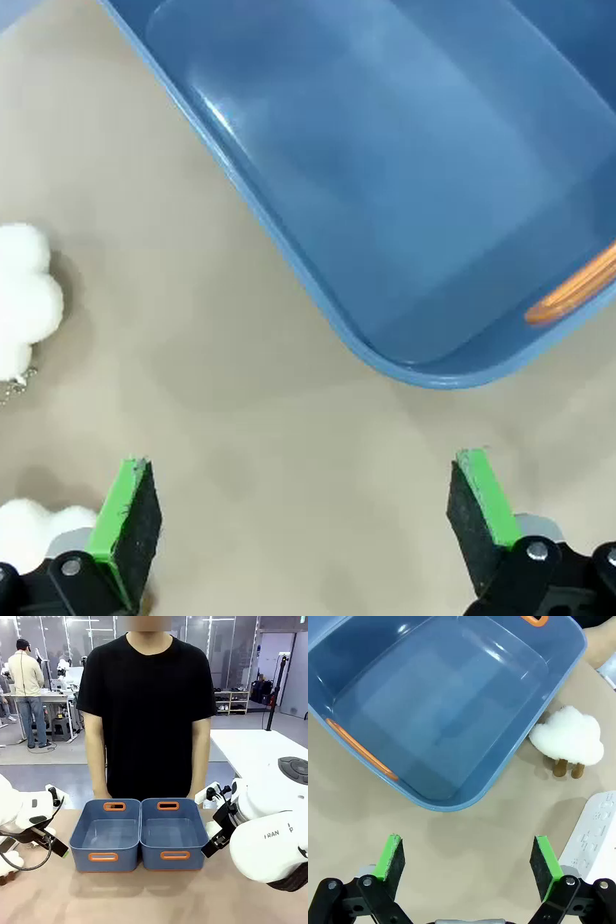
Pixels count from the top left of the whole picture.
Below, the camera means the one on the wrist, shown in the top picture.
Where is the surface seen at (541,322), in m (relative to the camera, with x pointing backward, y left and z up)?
(-0.164, -0.077, -0.004)

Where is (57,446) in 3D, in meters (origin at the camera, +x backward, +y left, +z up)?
(-0.256, 0.135, -0.074)

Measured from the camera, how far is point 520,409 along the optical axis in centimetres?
23.6

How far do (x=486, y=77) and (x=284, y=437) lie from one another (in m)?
0.217

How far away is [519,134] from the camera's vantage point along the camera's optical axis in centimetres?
25.3

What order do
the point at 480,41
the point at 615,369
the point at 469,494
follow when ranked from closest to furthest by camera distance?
1. the point at 469,494
2. the point at 615,369
3. the point at 480,41

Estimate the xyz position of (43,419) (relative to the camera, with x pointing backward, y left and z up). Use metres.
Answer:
(-0.259, 0.145, -0.059)

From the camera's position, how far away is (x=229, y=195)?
0.265m

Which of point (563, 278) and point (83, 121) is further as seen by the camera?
point (83, 121)

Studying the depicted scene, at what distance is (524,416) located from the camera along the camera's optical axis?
0.235 metres

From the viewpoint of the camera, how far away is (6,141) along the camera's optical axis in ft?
0.945

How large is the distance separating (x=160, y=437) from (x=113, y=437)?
2.6cm

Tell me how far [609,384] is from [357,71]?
0.210m

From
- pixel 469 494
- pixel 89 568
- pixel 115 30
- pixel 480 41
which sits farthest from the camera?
pixel 115 30

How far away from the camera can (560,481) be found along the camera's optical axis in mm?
229

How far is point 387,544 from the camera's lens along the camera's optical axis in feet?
0.764

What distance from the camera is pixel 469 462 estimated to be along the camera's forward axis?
5.06 inches

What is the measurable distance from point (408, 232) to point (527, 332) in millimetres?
100

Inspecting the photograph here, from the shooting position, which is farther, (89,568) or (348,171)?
(348,171)

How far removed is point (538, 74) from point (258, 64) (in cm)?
15.7

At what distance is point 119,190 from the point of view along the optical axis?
10.74 inches

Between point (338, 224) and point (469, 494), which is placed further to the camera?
point (338, 224)

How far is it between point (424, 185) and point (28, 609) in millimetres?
238
